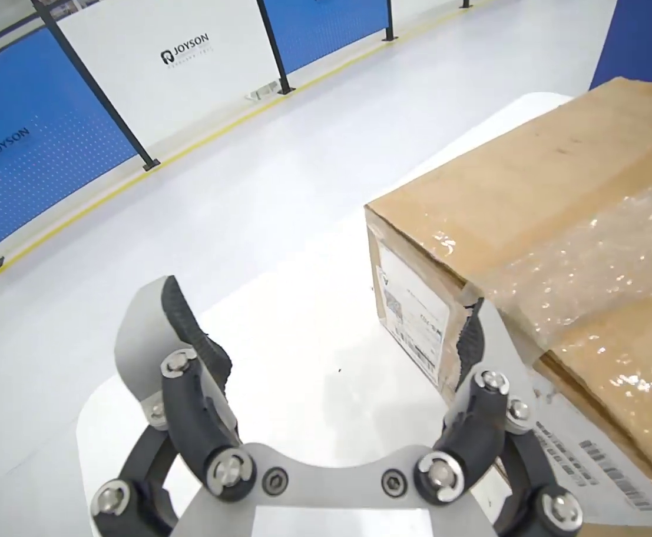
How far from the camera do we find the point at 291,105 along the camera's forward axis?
2.517 metres

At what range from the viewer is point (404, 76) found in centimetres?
239.1

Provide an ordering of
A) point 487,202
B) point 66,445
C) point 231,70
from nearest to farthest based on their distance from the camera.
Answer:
point 487,202
point 66,445
point 231,70

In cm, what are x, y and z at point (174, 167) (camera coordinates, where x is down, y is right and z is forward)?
(-80.4, -120.7, 227.8)

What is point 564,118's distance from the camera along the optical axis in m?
0.226

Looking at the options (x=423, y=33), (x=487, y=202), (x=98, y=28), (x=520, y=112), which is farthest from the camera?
(x=423, y=33)

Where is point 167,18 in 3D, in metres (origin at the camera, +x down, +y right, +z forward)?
(-1.779, -1.125, 1.991)

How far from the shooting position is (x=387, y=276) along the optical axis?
0.781 feet

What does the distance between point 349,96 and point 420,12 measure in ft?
6.017

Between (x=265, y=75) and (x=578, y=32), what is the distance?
2905 millimetres

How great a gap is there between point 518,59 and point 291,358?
10.111ft

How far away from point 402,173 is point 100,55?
7.198 feet

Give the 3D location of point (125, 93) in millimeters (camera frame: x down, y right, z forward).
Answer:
(-1287, -1475, 2075)

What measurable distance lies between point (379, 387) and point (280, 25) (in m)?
3.076

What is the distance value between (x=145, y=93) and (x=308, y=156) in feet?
4.619

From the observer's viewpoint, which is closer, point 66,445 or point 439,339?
point 439,339

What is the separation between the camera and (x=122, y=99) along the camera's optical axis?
2.082 metres

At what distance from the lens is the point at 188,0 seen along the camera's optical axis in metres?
2.003

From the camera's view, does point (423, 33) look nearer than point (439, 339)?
No

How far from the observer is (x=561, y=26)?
8.397 ft

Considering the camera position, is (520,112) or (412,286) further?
(520,112)

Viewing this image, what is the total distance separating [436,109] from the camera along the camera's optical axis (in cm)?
194.5

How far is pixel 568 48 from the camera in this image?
2.214 meters
